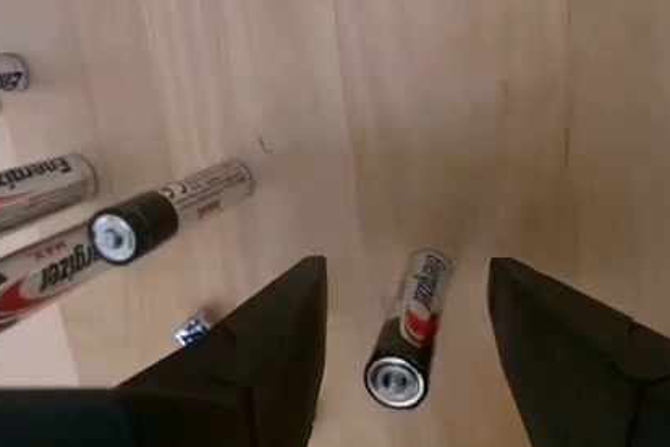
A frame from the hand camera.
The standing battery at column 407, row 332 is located 1.0 inches from the end effector's fingertips.
